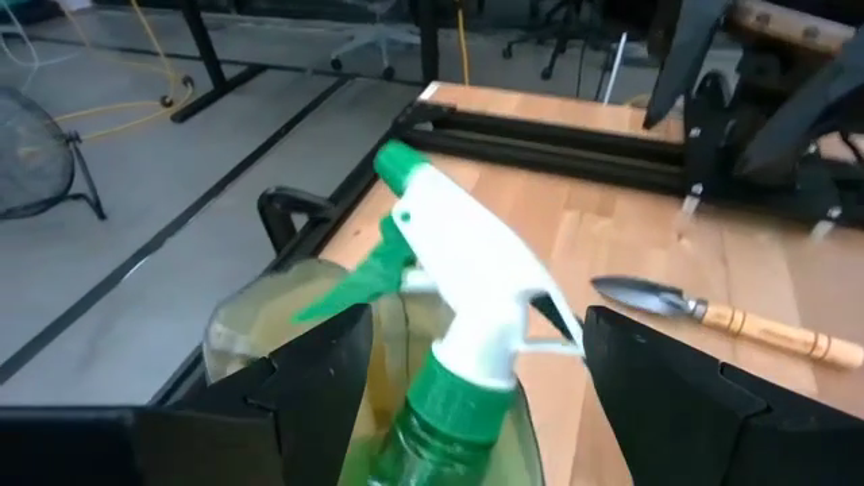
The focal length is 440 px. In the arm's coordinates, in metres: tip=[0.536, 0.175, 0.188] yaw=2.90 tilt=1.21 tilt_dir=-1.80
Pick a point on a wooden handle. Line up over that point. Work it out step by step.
Wooden handle: pixel (807, 343)
Where the gripper would land: (474, 369)
Error right in the image ≈ 0.237 m
Error up in the image ≈ 0.110 m
Image right, in the arm's axes = (cos(yaw), sin(yaw)) = (cos(2.90), sin(2.90)) = (-0.971, 0.239)
Image up, in the arm's axes = (-sin(yaw), cos(yaw)) = (-0.239, -0.971)
Move = error right · image right + error up · image up = 0.237 · (-0.971, 0.239) + 0.110 · (-0.239, -0.971) = (-0.256, -0.050) m
Target = tip + move = (0.536, 0.175) + (-0.256, -0.050) = (0.280, 0.125) m
Distance to move = √((-0.256)² + (-0.050)²) = 0.261 m
Lined up before moving (within 0.02 m)? 0.261 ≥ 0.02, so no
